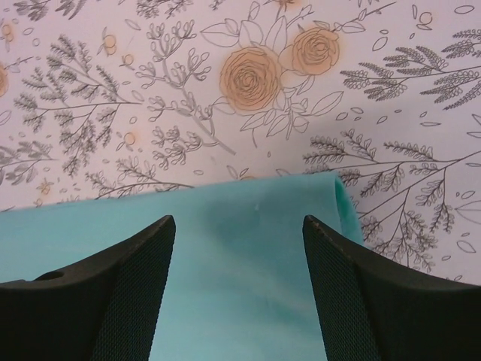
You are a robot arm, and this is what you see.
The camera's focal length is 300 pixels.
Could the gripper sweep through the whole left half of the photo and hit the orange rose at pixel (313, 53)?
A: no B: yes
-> A
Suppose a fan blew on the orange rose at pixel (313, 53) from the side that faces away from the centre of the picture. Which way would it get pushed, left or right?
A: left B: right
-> A
